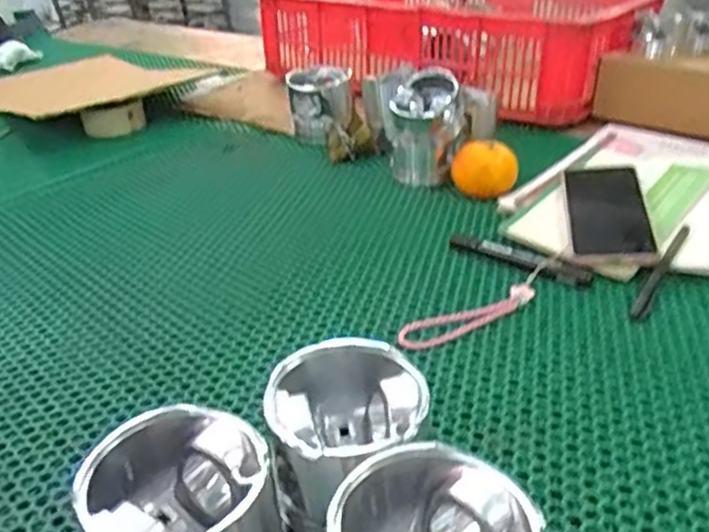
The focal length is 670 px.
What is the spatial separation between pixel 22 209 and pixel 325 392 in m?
0.598

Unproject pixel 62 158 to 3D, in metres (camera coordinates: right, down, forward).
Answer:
(-0.426, -0.157, 0.983)

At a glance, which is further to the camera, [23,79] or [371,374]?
[23,79]

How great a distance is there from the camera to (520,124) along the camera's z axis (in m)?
0.974

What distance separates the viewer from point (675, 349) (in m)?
0.531

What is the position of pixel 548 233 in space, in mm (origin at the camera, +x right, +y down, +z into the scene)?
(190, -32, 659)

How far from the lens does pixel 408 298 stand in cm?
61.6

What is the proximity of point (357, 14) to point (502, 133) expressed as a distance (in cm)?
30.2

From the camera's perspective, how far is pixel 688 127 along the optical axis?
901 mm

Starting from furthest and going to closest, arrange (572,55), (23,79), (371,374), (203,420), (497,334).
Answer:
1. (23,79)
2. (572,55)
3. (497,334)
4. (371,374)
5. (203,420)

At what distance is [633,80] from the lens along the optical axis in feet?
3.012

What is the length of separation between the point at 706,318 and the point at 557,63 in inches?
18.09

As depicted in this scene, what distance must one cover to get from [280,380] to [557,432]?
198 millimetres

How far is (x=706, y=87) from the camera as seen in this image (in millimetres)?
873

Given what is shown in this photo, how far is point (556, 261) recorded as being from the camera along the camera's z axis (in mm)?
623

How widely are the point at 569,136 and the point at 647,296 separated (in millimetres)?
443

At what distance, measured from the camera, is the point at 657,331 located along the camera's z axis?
1.803 feet

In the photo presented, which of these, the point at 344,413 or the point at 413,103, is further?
the point at 413,103

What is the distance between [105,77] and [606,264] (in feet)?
3.896

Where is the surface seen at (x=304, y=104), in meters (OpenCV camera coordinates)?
(-0.071, -0.230, 0.954)

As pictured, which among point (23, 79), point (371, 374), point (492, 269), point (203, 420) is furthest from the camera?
point (23, 79)

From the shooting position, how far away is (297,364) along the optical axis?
404mm

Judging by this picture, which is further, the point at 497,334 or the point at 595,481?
the point at 497,334
